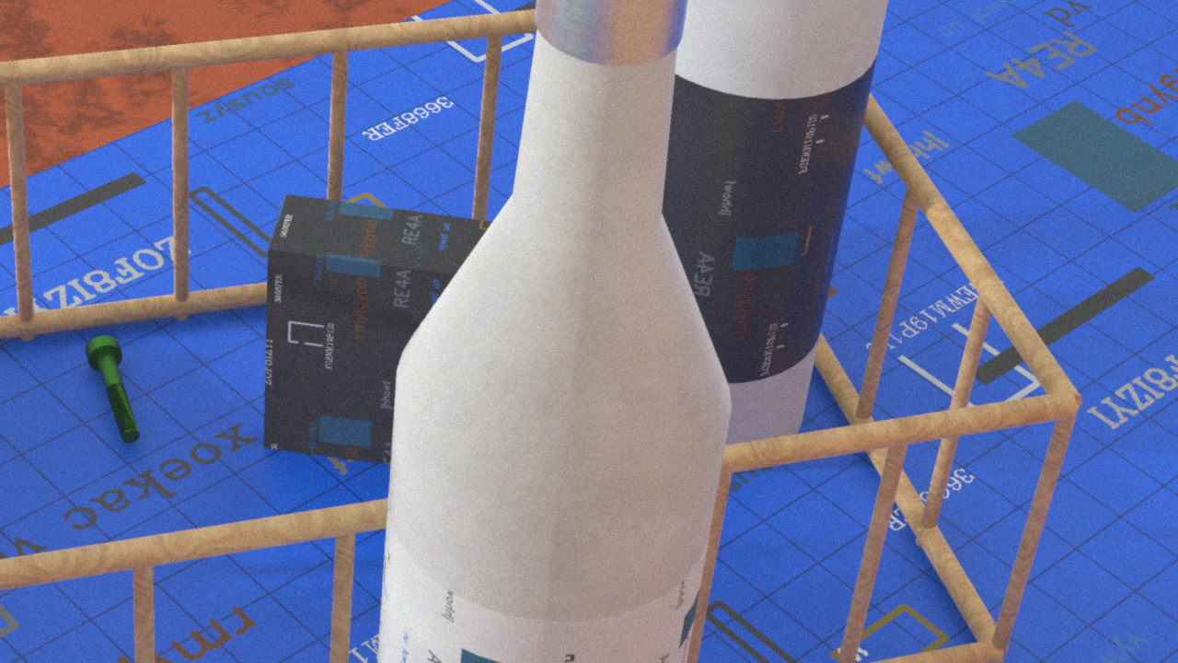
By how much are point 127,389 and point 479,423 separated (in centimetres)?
31.8

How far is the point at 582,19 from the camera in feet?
1.607

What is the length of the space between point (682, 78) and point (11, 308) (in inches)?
10.33

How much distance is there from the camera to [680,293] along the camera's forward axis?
544 mm

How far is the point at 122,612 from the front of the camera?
75.5cm

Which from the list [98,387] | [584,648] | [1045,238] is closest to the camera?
[584,648]

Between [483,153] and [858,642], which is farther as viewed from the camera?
[483,153]

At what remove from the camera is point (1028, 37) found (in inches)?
41.34

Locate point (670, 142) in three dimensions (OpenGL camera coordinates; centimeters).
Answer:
(2.4, 5.6, -74.9)

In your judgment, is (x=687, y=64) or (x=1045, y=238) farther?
(x=1045, y=238)

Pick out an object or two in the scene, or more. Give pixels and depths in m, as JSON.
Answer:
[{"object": "box", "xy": [349, 318], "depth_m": 0.776}]

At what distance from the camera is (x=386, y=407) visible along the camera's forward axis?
79.8cm

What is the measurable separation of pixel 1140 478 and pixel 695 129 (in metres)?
0.215

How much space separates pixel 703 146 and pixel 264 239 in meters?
0.215

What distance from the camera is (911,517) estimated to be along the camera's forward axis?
810mm

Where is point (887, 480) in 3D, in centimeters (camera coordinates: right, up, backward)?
(8.3, -4.1, -69.9)

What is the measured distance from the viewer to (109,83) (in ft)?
8.258

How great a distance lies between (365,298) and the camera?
2.528ft
